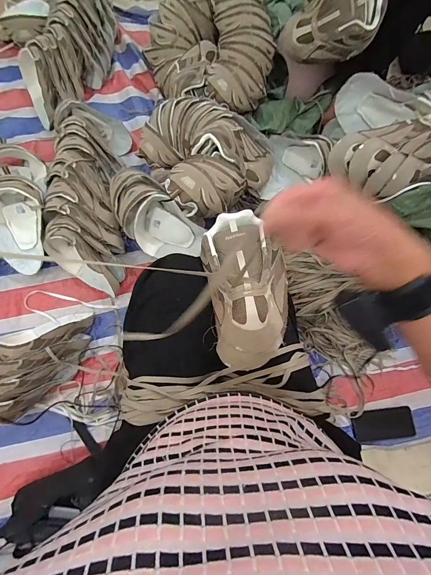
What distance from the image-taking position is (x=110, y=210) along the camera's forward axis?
2.677 ft

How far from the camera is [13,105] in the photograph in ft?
3.036

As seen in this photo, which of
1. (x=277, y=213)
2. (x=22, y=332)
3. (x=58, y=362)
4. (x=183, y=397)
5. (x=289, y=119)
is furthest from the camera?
(x=289, y=119)

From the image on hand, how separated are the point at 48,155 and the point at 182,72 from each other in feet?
1.610

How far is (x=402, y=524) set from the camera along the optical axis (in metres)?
0.195

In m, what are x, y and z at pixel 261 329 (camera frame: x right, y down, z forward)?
(0.065, 0.060, 0.426)

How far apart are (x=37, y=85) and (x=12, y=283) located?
576 mm

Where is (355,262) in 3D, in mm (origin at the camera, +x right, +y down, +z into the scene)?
(138, -25, 299)

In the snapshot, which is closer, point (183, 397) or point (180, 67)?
point (183, 397)

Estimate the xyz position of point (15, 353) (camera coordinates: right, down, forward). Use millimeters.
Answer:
(-457, 152, 660)

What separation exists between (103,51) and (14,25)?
0.280 meters

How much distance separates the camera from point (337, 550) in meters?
0.180

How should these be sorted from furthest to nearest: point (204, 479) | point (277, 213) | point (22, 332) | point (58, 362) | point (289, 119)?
point (289, 119) → point (22, 332) → point (58, 362) → point (277, 213) → point (204, 479)

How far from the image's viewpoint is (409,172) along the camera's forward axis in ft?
2.020

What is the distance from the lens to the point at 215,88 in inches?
32.56

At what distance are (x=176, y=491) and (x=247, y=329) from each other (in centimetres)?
23.9

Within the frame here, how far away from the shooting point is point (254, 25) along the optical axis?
82.9 centimetres

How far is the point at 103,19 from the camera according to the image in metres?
0.919

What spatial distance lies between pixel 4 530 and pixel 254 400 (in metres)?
0.737

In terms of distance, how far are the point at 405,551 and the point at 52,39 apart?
122.9 cm

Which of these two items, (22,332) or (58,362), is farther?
(22,332)

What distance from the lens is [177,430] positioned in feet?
1.166

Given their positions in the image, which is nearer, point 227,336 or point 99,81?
point 227,336
